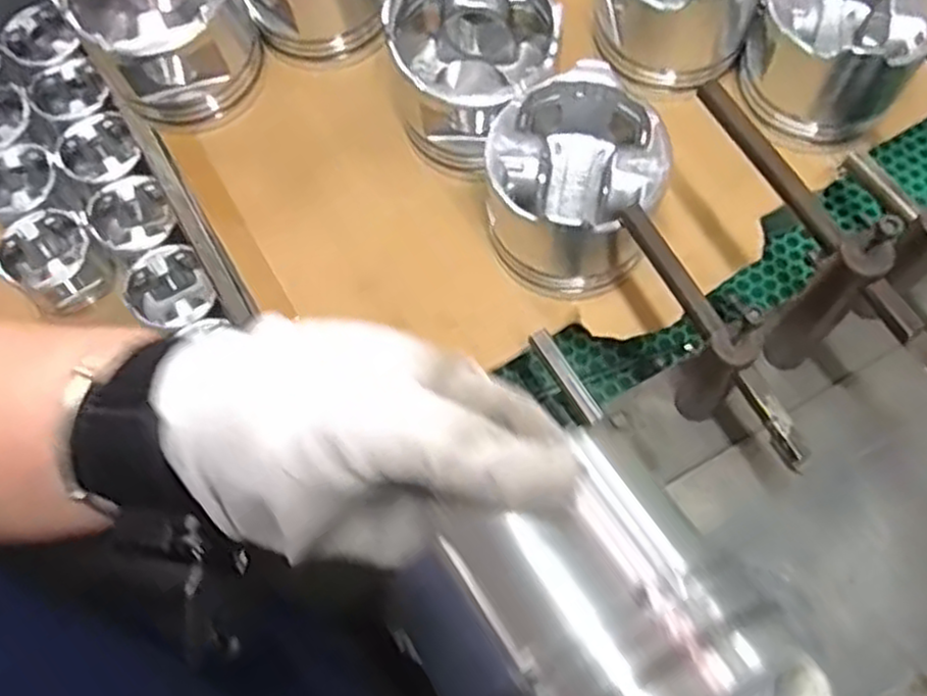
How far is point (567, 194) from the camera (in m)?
0.402
